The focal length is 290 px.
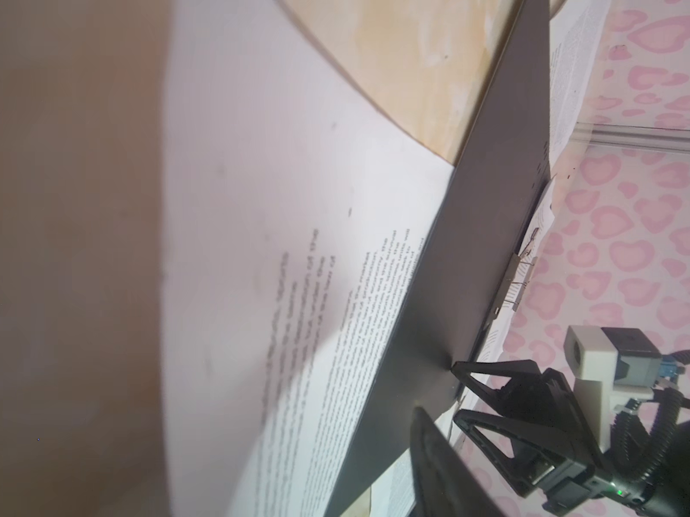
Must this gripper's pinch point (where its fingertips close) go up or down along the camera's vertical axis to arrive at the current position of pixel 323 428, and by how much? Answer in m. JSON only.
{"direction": "down", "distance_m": 0.023}

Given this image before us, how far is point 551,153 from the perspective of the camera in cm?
34.3

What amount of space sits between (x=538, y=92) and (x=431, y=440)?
24.0 centimetres

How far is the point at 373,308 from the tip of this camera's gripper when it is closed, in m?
0.051

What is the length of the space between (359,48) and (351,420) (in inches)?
6.05

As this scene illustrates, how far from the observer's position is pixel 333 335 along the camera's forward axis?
114 mm

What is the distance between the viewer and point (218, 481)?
91 mm

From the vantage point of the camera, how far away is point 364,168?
94mm

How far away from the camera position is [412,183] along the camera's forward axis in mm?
122

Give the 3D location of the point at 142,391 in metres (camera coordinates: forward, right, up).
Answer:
(0.062, -0.044, -0.027)

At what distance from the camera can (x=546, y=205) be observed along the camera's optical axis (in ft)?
1.415

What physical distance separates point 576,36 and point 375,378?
1.010 feet

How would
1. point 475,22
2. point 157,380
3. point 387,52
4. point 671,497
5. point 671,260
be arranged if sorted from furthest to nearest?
point 671,260
point 671,497
point 475,22
point 387,52
point 157,380

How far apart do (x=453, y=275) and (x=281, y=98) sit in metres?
0.176

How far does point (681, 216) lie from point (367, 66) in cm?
87.8

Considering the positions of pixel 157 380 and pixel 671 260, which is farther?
pixel 671 260

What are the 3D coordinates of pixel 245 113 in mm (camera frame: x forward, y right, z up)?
(60, -21, 28)

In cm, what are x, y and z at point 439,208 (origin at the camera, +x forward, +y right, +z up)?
(15.1, 4.8, 2.4)

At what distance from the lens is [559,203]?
1.993 feet

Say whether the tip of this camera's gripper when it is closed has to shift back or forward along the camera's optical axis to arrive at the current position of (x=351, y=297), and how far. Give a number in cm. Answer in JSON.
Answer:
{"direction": "forward", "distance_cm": 2.0}

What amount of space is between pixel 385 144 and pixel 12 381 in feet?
0.334

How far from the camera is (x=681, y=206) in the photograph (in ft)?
2.037

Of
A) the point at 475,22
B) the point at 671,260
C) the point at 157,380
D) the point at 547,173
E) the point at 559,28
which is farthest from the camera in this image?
the point at 671,260

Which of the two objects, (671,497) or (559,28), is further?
(671,497)

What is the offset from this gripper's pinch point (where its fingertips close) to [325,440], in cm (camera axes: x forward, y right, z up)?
(4.5, -0.6, -3.1)

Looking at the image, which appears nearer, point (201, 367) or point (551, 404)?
point (201, 367)

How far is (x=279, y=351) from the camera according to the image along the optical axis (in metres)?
0.092
